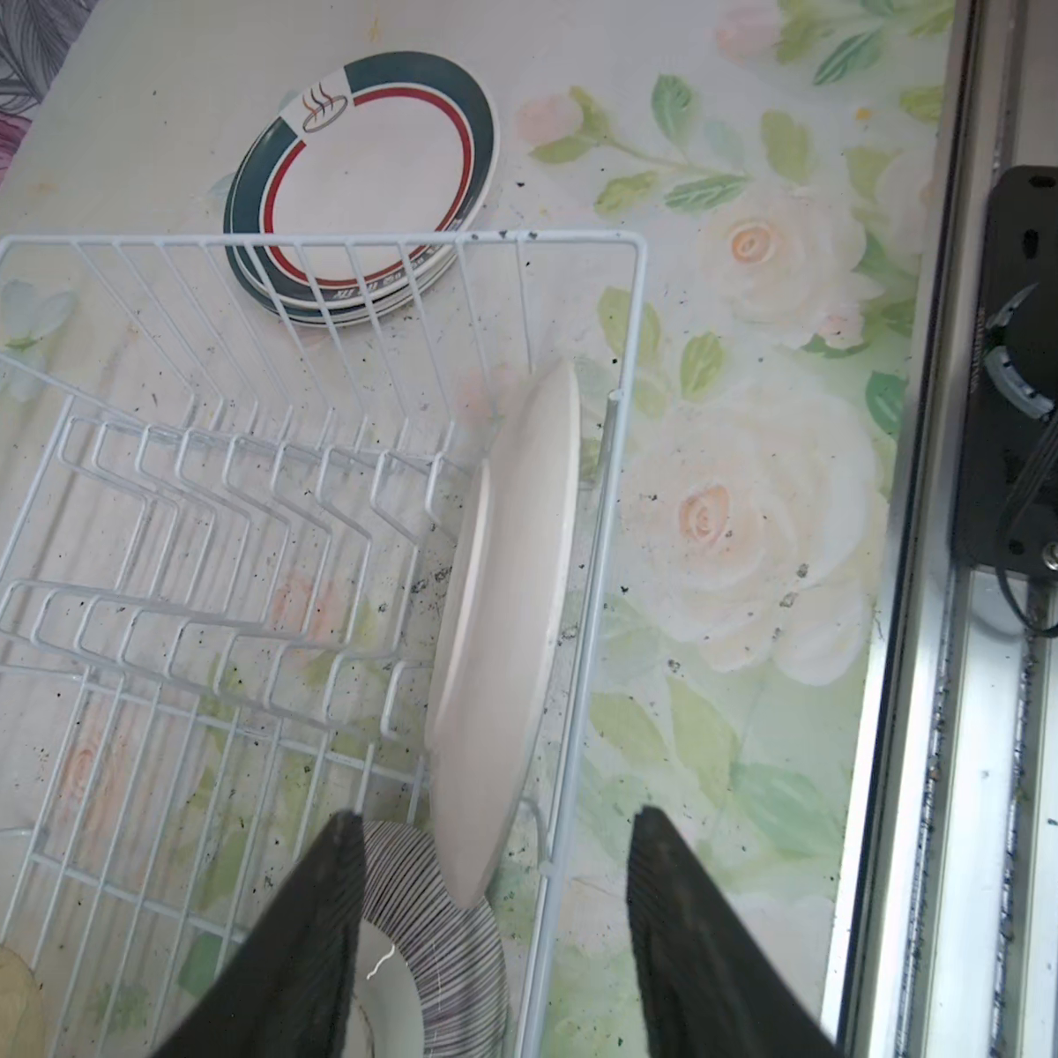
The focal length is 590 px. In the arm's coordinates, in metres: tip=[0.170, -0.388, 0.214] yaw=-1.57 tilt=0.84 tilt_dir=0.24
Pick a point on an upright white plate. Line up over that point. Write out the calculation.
Upright white plate: pixel (498, 622)
Where the gripper would land: (601, 774)
Gap right in the picture ≈ -0.010 m
Gap up in the picture ≈ 0.042 m
Picture right, in the arm's axes = (cos(yaw), sin(yaw)) = (cos(-1.57), sin(-1.57)) = (0.001, -1.000)
Picture up, in the arm's axes = (-sin(yaw), cos(yaw)) = (1.000, 0.001)
Move = gap right × picture right + gap up × picture up = -0.010 × (0.001, -1.000) + 0.042 × (1.000, 0.001) = (0.042, 0.010) m
Target = tip + move = (0.170, -0.388) + (0.042, 0.010) = (0.212, -0.378) m
Distance to move = √(0.042² + 0.010²) = 0.043 m
Lined up before the move (within 0.02 m)? 0.043 ≥ 0.02, so no
